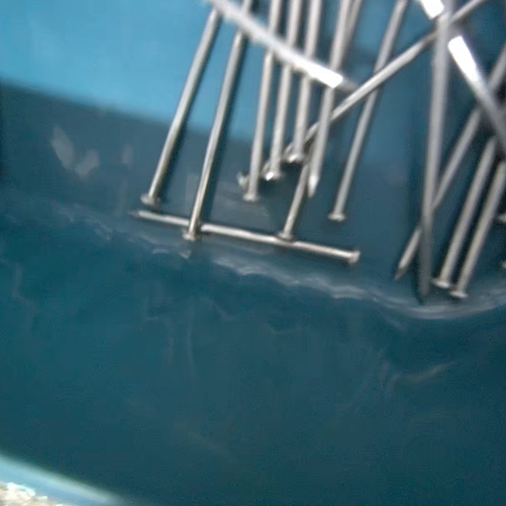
**Question:** Quick check: fingertips to the nail seen at <213, 22>, along the approach axis, how far? A rough figure will do.
**Answer:** Approx. 30 millimetres.

**Question:** Please state the horizontal and vertical adjustment that aligns the gripper's axis with the nail seen at <213, 22>. A rough figure will do.
**Answer:** Correction is 14 millimetres left and 107 millimetres up.

